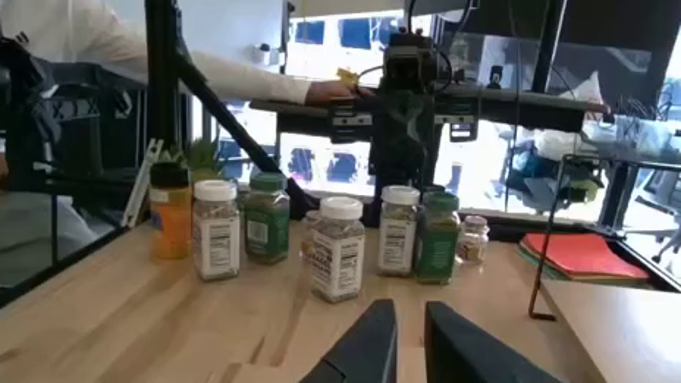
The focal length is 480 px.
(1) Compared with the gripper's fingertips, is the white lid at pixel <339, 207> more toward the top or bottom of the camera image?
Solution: Top
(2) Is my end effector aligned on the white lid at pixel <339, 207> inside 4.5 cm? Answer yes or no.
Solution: No
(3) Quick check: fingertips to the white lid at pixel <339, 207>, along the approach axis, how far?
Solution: Around 37.1 cm
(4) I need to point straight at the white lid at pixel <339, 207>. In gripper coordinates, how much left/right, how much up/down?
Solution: 3.9 cm left and 8.5 cm down
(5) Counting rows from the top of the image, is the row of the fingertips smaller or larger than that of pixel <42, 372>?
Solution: Smaller
